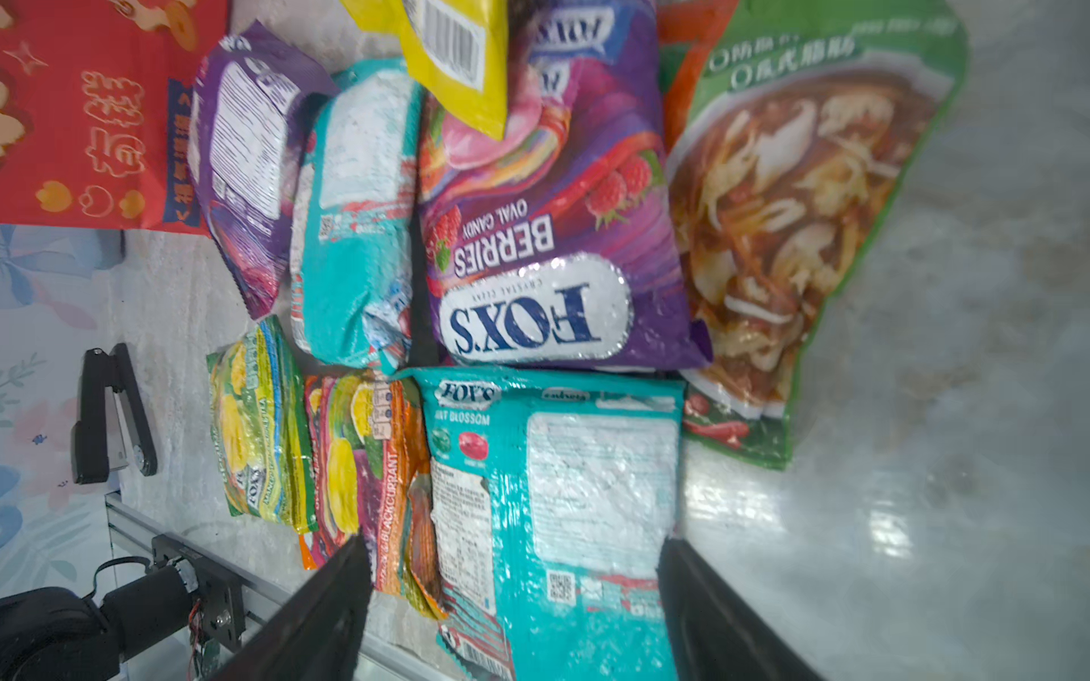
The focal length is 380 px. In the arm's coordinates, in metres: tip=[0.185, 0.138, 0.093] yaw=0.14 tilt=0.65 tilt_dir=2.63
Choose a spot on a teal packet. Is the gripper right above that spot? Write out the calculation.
Teal packet: pixel (589, 490)
Going straight down, the gripper lands at: (590, 472)
Gap right in the image ≈ -0.001 m
Gap up in the image ≈ -0.007 m
Image right, in the arm's axes = (cos(yaw), sin(yaw)) = (cos(0.14), sin(0.14)) = (0.990, 0.140)
Image up, in the arm's axes = (-sin(yaw), cos(yaw)) = (-0.140, 0.990)
Move = gap right · image right + gap up · image up = -0.001 · (0.990, 0.140) + (-0.007) · (-0.140, 0.990) = (0.000, -0.007) m
Goal = tip + move = (0.185, 0.138) + (0.000, -0.007) = (0.185, 0.131) m
Length of the move = √(0.000² + (-0.007)²) = 0.007 m
Lined up (within 0.02 m)? 0.007 < 0.02, so yes
